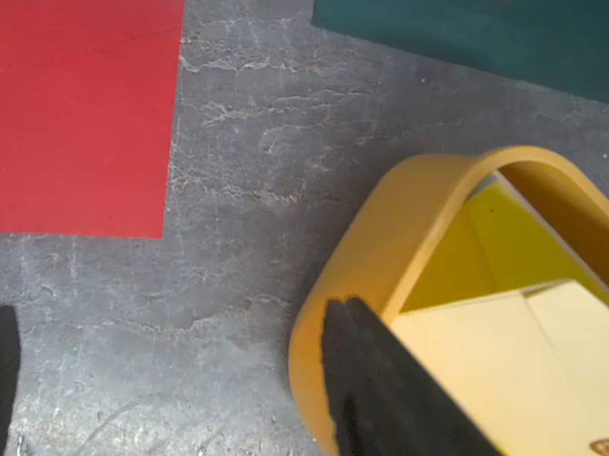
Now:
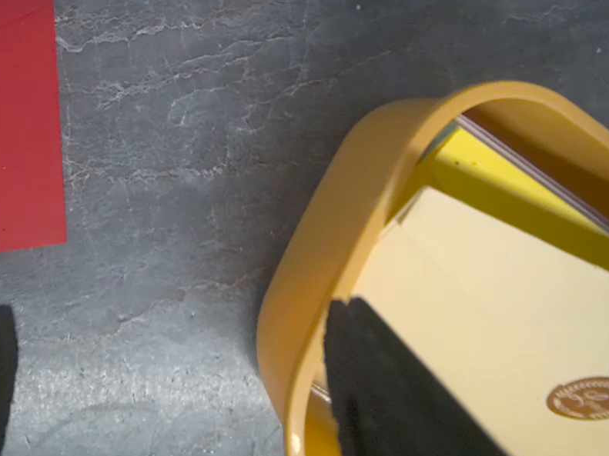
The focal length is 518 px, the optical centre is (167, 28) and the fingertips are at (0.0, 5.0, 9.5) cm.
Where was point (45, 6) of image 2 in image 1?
[174, 27]
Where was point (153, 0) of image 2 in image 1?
[262, 40]
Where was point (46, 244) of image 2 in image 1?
[143, 237]
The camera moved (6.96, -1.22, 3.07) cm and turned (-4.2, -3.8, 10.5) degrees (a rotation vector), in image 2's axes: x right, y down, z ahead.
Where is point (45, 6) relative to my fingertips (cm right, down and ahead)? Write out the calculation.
Match in image 1: (174, 27)
Lens distortion: small
Corrected for the turn = (174, 27) rotated by (4.2, 3.8, -10.5) degrees = (205, -15)
Parallax in x = 205 - 45 = 160 px
Pixels from centre = 205 - 167 = 38 px
Depth = (focal length * move right - pixels from centre * move ahead) / parallax = (518 * 6.96 - 38 * 3.07) / 160 = (3605.28 - 116.66) / 160 = 3488.62 / 160 = 21.8 cm
Right of the camera = (x - centre x) * depth / focal length = (45 - 167) * 21.8 / 518 = -5.1 cm
Down from the camera = (y - centre y) * depth / focal length = (6 - 28) * 21.8 / 518 = -0.9 cm
Offset = (right, down, depth) - fingertips = (-5.1, -0.9, 21.8) - (0.0, 5.0, 9.5) = (-5.1, -5.9, 12.3) cm
Would closing now pinch that exact spot? no
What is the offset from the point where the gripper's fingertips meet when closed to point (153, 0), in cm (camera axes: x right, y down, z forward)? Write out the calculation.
Match in image 1: (262, 40)
Lens distortion: small
Corrected for the turn = (262, 40) rotated by (4.2, 3.8, -10.5) degrees = (295, -19)
Parallax in x = 295 - 153 = 142 px
Pixels from centre = 295 - 167 = 128 px
Depth = (focal length * move right - pixels from centre * move ahead) / parallax = (518 * 6.96 - 128 * 3.07) / 142 = (3605.28 - 392.96) / 142 = 3212.32 / 142 = 22.6 cm
Right of the camera = (x - centre x) * depth / focal length = (153 - 167) * 22.6 / 518 = -0.6 cm
Down from the camera = (y - centre y) * depth / focal length = (0 - 28) * 22.6 / 518 = -1.2 cm
Offset = (right, down, depth) - fingertips = (-0.6, -1.2, 22.6) - (0.0, 5.0, 9.5) = (-0.6, -6.2, 13.1) cm
Would closing now pinch that exact spot? no
